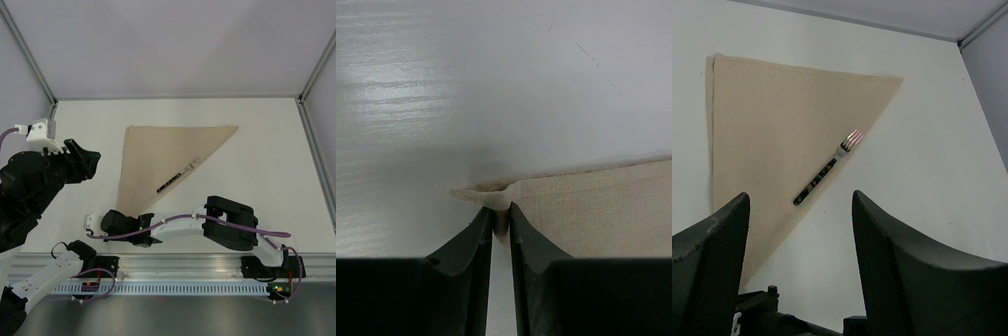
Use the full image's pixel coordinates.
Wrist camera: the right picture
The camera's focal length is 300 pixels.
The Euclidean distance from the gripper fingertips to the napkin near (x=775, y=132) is 45.0 centimeters.
